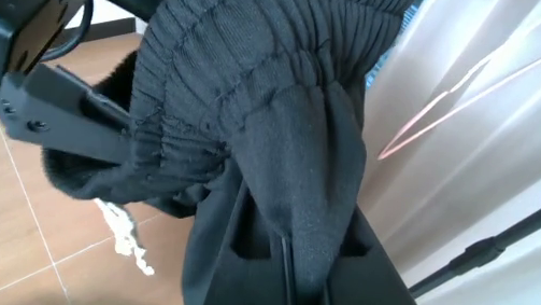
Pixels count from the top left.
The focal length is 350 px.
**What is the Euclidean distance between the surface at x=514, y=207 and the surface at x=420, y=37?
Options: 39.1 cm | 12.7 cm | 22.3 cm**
39.1 cm

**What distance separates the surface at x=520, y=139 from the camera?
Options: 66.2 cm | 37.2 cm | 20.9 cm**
66.2 cm

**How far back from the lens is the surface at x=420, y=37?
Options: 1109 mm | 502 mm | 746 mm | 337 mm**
746 mm

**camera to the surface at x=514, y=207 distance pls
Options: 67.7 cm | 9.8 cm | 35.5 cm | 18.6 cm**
67.7 cm

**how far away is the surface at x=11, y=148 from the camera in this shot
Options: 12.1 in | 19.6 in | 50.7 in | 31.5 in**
50.7 in

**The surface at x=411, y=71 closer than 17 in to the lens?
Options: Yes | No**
No

